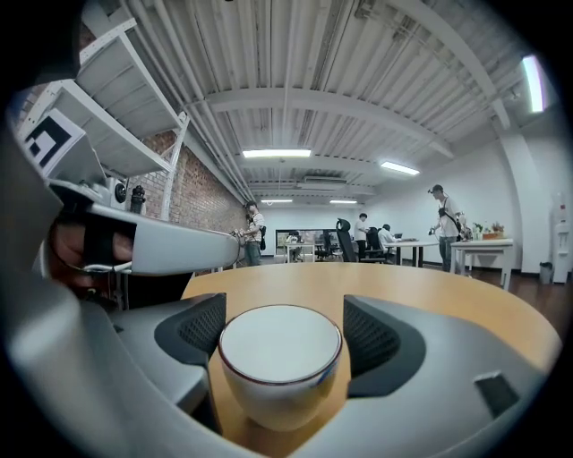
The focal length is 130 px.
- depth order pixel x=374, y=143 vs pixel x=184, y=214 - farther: Pixel x=374, y=143.
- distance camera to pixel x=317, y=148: 9.4 feet.
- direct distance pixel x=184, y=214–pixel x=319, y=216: 13.5 feet.
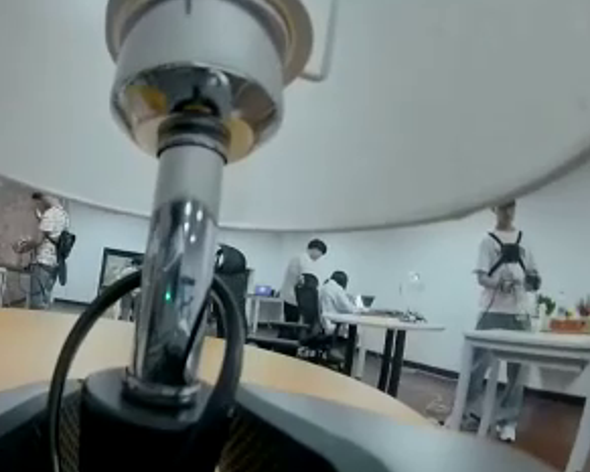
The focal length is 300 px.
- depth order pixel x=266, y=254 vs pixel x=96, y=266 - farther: Pixel x=266, y=254.
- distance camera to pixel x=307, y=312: 12.0 feet.
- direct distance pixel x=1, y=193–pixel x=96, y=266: 8.4 feet.
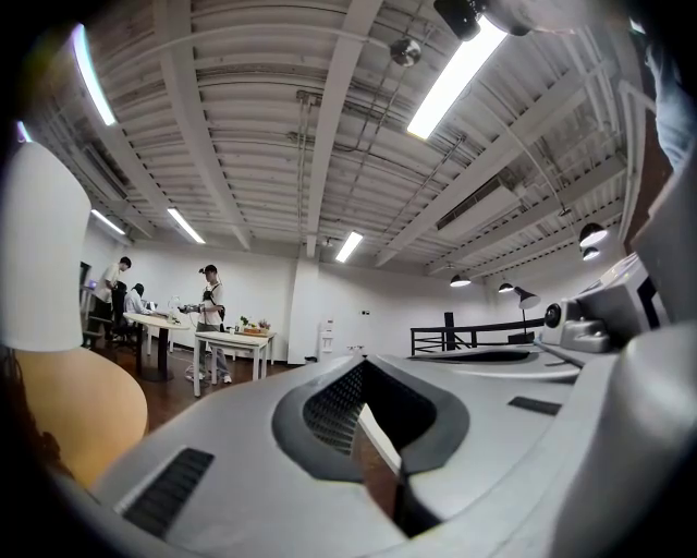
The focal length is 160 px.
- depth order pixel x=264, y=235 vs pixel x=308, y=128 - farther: Pixel x=264, y=235.
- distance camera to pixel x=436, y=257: 15.7 feet.
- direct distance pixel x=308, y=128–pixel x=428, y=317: 17.2 feet.
